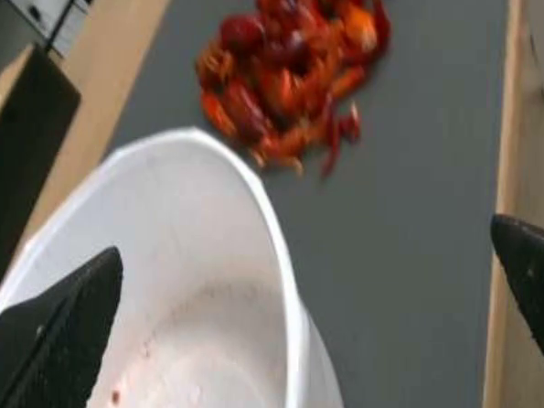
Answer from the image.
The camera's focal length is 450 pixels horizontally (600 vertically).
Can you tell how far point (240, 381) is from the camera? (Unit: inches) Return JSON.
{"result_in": 10.9}
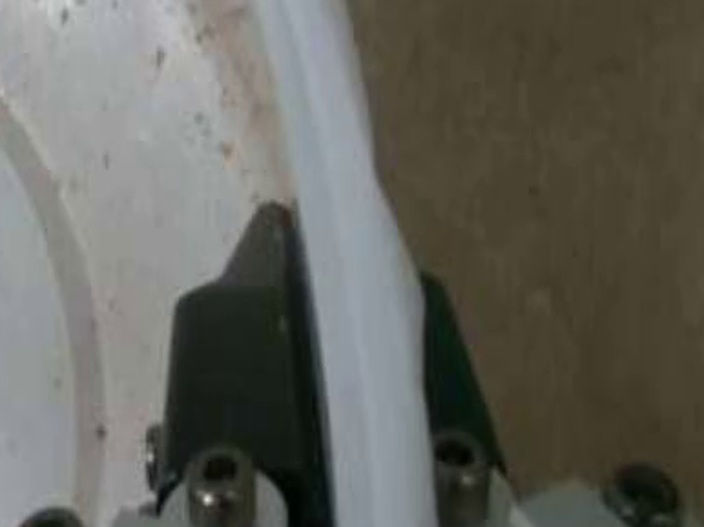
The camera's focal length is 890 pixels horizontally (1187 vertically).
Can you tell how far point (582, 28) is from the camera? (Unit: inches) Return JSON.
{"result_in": 26.8}
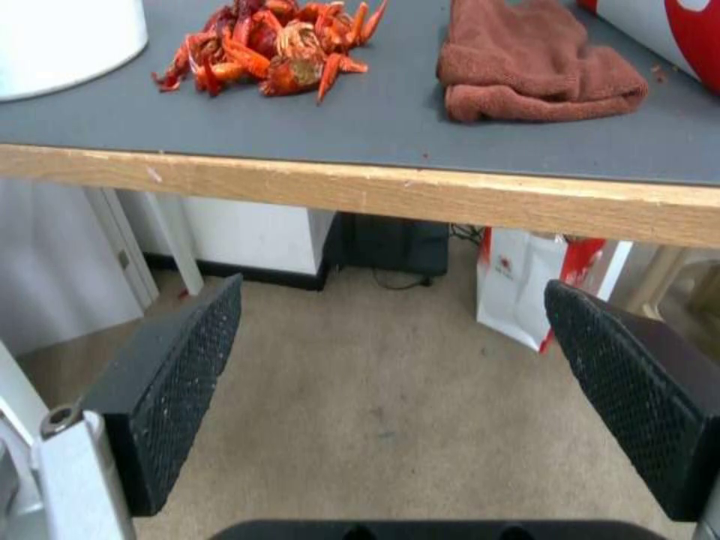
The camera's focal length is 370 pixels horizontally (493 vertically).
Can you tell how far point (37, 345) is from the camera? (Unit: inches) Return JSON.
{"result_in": 43.2}
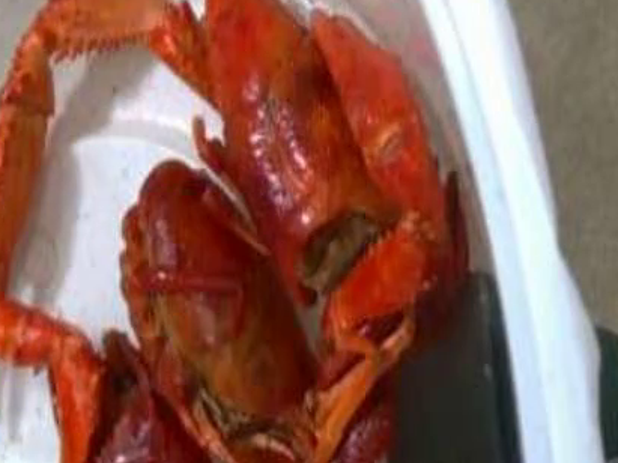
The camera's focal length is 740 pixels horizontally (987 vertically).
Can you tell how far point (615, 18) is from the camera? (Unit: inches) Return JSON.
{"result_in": 25.9}
